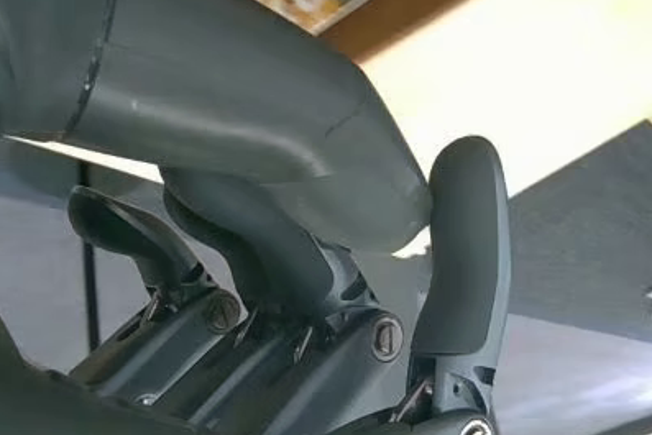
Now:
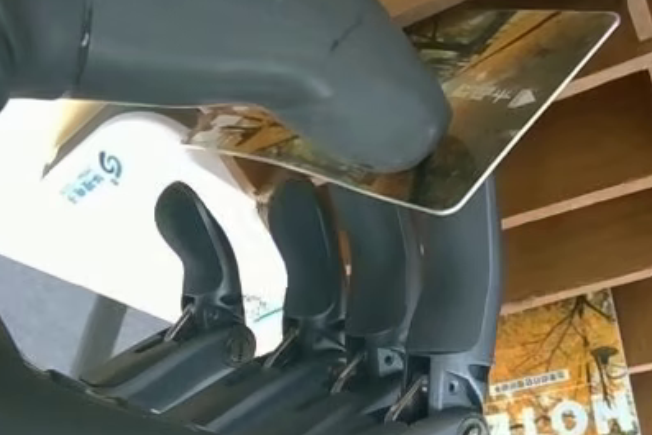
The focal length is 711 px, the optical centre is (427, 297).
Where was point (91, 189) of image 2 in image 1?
out of view
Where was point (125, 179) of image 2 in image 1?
out of view
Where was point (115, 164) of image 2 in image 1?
out of view
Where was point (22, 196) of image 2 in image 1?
out of view
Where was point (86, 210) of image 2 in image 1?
out of view
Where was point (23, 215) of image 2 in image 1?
out of view
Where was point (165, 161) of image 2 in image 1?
out of view
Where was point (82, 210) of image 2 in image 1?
out of view
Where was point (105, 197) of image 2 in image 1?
out of view
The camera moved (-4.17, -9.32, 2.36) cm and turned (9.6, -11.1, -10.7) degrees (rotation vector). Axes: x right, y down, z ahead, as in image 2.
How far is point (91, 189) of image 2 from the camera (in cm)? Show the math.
Match in image 1: out of view, so can't triangulate
Depth by eye: about 27.2 cm
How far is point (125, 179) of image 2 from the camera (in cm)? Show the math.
Match in image 1: out of view, so can't triangulate
Depth by eye: about 26.5 cm
